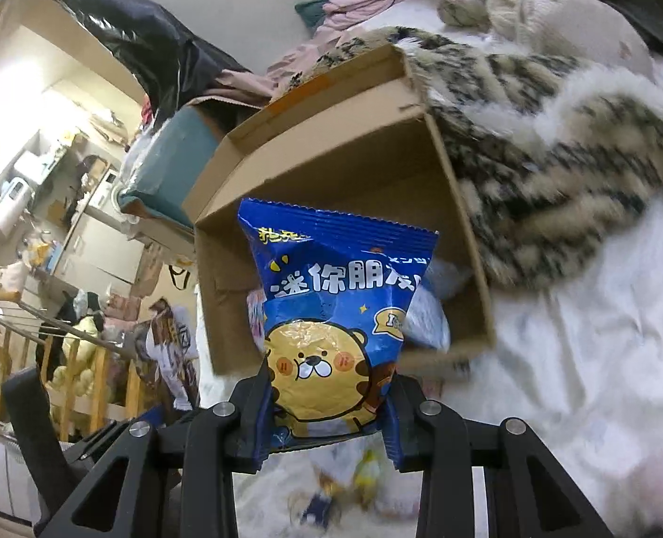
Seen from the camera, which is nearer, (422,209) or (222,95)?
(422,209)

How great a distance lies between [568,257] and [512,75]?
224 mm

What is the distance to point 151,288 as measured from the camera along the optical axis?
200.2 cm

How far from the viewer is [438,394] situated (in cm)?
24.0

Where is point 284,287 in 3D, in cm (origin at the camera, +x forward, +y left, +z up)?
(8.9, 1.4, -0.6)

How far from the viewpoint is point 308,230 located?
9.0 centimetres

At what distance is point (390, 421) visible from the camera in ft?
0.253

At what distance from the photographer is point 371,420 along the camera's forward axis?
0.087 meters

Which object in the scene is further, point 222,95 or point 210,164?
point 222,95

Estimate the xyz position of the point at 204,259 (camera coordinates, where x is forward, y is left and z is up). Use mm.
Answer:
(320, 149, 12)

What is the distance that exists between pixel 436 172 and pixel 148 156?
660mm

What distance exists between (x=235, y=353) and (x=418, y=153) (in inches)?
11.67

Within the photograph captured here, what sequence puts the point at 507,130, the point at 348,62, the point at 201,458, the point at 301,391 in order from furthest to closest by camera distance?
1. the point at 348,62
2. the point at 507,130
3. the point at 301,391
4. the point at 201,458

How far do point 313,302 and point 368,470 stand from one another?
0.197 m

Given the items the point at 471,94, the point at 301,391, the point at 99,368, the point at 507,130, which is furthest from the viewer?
the point at 99,368

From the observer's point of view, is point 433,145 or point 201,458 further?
point 433,145

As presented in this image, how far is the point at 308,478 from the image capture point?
0.261 metres

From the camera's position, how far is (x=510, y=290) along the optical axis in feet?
0.792

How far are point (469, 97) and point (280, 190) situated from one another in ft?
0.766

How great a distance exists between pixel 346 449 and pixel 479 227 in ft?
0.752

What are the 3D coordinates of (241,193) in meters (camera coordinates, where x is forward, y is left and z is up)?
(0.281, 0.092, 0.078)

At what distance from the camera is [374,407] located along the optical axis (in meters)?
0.086

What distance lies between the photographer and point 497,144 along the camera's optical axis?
0.780 feet
